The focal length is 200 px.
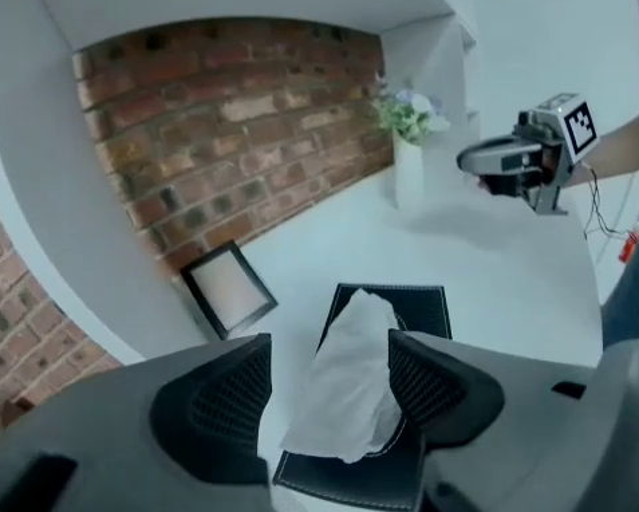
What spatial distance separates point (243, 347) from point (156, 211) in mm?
375

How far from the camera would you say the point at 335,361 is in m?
0.164

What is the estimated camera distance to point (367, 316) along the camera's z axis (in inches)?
7.19

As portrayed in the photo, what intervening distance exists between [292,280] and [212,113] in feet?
1.180

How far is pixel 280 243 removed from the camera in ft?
1.423

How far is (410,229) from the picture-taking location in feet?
1.524

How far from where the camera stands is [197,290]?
1.048 ft

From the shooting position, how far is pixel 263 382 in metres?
0.084

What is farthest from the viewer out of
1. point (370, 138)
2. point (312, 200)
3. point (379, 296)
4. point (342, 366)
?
point (370, 138)

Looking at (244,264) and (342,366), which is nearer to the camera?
(342,366)

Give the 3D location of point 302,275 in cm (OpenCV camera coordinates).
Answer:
(-3.5, 3.9, 40.6)

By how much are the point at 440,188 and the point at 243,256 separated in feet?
1.869

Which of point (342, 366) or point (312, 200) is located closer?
point (342, 366)

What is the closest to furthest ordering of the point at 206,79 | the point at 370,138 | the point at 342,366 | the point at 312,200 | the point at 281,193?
the point at 342,366
the point at 206,79
the point at 281,193
the point at 312,200
the point at 370,138

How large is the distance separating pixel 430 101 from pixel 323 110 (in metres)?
0.264

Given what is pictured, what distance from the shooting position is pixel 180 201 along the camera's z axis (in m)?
0.332

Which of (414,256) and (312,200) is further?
(312,200)

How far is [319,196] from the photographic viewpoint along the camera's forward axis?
0.550 metres

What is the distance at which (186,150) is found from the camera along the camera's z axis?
0.303 m

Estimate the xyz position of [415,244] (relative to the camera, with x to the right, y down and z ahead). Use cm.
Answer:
(21.9, -2.3, 43.4)

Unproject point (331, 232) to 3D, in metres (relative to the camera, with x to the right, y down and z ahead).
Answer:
(0.029, -0.057, 0.487)

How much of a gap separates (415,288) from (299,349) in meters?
0.200

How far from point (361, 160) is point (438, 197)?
271mm
